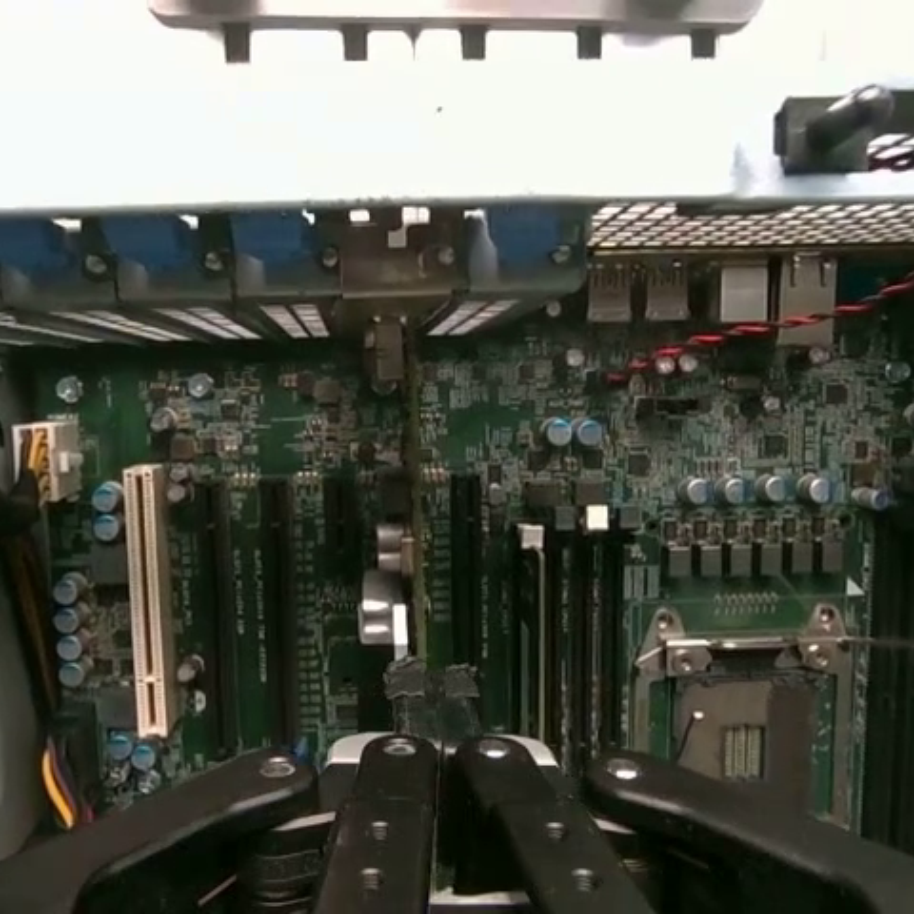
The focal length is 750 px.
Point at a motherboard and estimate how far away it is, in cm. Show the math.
Location: (614, 534)
Endpoints: (48, 531), (874, 554)
Apparent span = √((874 - 48)² + (554 - 531)²) = 826 px
Real span ≈ 27.6 cm
Depth = focal length · real span / apparent span = 750 · 27.6 / 826 = 25.1 cm
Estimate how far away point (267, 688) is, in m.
0.249
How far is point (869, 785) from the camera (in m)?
0.260
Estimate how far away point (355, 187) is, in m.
0.091
